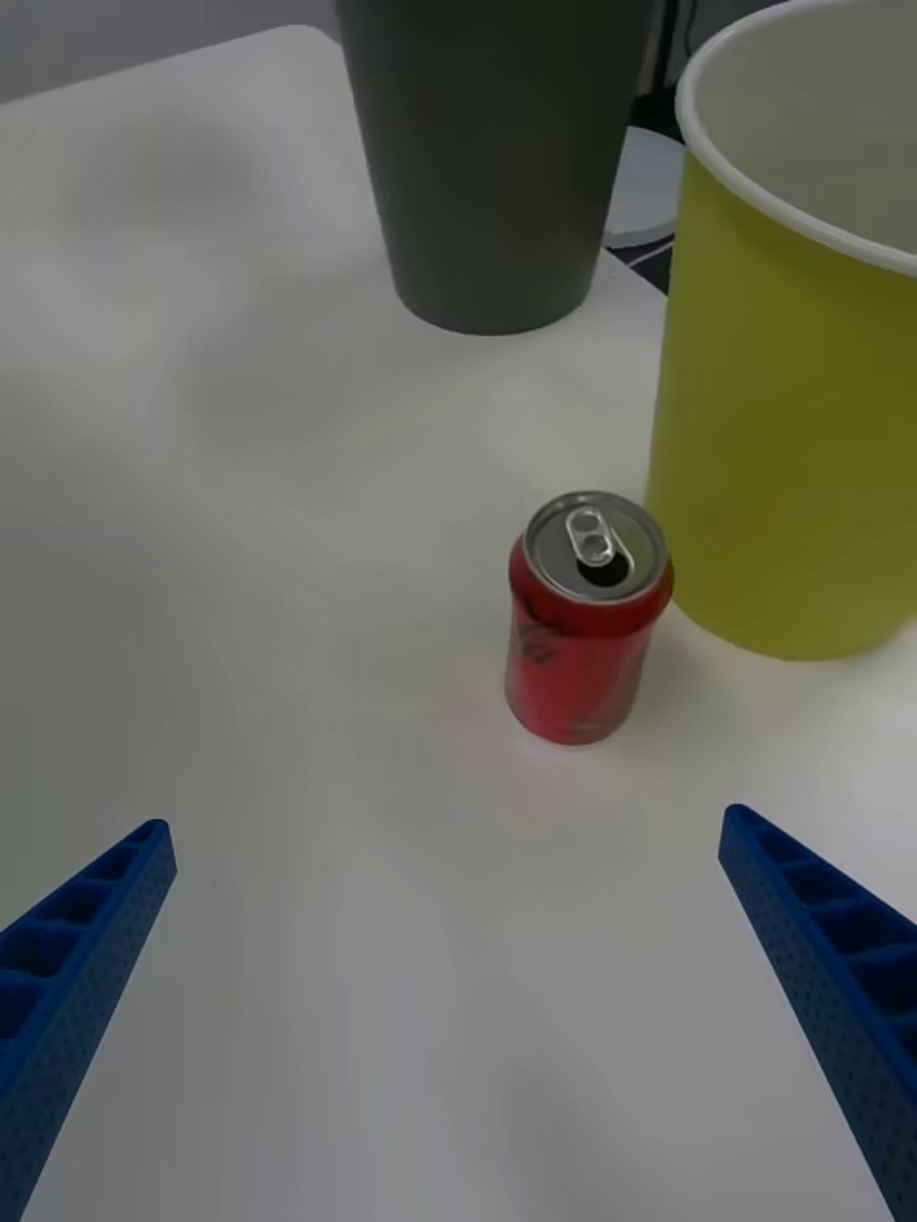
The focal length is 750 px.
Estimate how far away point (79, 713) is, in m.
0.374
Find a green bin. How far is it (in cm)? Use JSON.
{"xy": [793, 361], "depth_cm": 25.2}
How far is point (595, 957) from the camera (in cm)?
31.0
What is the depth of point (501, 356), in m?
0.537
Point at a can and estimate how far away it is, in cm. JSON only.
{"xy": [585, 623], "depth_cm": 27.4}
